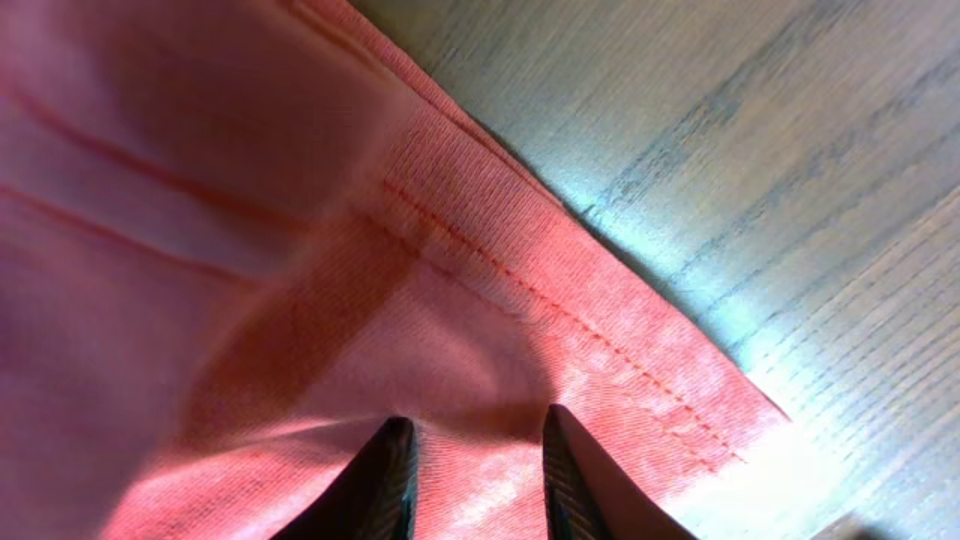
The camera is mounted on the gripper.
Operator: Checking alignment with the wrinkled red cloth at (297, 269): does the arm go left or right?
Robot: left
